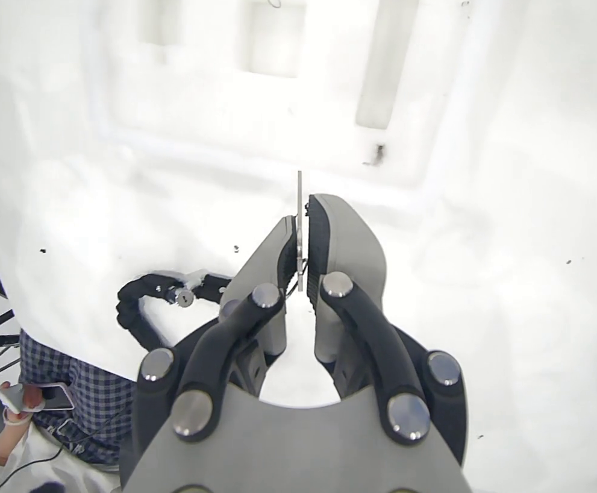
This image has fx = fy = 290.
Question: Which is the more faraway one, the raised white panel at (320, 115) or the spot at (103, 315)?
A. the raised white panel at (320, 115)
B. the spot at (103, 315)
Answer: B

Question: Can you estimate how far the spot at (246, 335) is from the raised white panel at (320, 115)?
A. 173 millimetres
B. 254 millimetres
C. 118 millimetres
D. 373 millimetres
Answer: A

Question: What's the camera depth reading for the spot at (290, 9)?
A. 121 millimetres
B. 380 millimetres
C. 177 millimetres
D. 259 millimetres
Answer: C

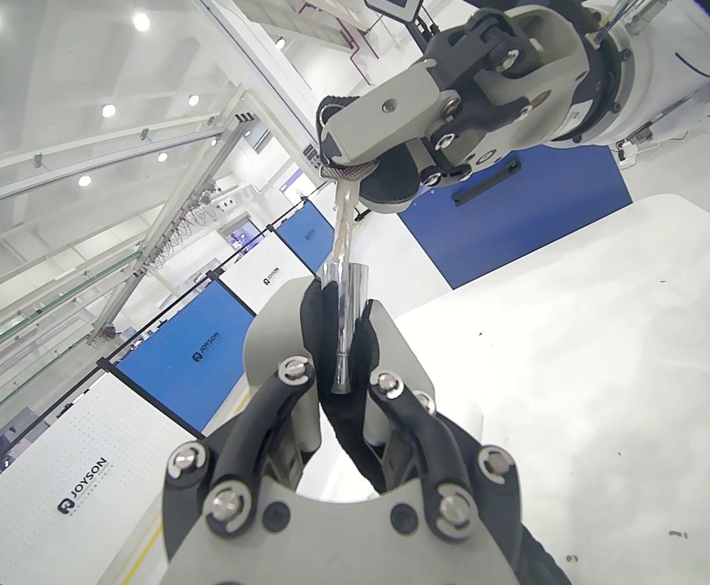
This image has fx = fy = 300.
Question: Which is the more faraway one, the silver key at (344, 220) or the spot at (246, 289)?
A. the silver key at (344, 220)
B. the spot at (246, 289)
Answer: B

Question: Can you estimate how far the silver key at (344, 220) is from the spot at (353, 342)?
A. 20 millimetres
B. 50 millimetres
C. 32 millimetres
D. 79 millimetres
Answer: B

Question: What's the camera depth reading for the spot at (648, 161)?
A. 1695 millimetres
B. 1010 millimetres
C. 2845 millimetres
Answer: A

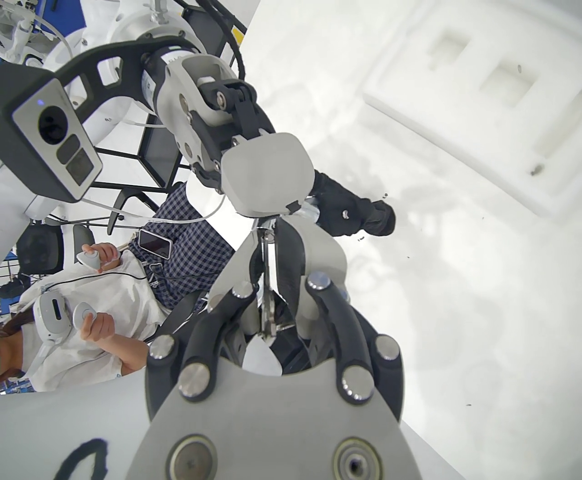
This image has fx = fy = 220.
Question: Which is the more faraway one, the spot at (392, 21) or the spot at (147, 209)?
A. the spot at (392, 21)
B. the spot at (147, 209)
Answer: B

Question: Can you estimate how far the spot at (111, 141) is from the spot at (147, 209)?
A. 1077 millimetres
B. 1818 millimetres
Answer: A

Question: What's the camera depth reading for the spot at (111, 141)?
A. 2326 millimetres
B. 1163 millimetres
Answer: A

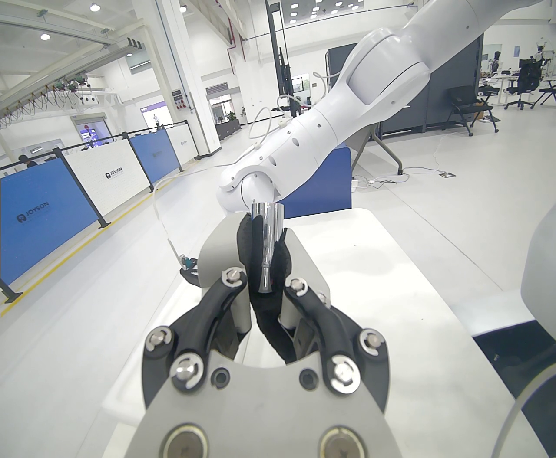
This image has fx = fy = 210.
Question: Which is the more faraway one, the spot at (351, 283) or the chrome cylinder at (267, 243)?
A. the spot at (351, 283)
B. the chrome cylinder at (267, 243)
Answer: A

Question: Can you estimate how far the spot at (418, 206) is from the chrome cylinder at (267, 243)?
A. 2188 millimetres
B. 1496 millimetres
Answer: A

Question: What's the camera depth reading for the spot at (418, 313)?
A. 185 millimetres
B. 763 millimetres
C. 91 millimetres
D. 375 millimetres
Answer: D

